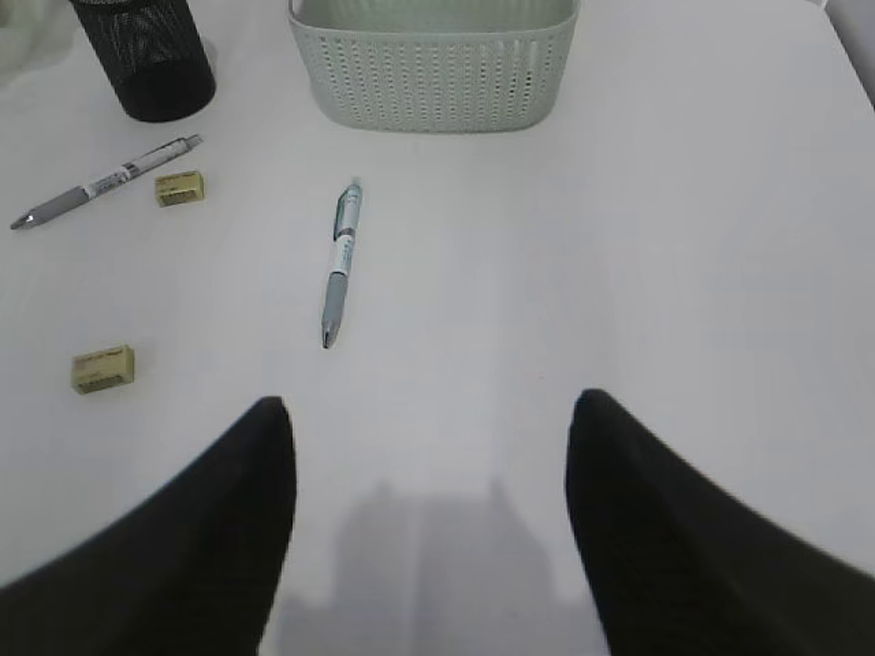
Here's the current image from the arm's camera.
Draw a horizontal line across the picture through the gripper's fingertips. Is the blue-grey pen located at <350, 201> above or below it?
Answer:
Above
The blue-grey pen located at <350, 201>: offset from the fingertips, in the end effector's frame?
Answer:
2.0 inches left, then 2.2 inches down, then 13.9 inches forward
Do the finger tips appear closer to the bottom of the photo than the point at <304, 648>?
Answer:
No
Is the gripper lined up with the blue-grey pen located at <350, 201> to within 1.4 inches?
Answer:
No
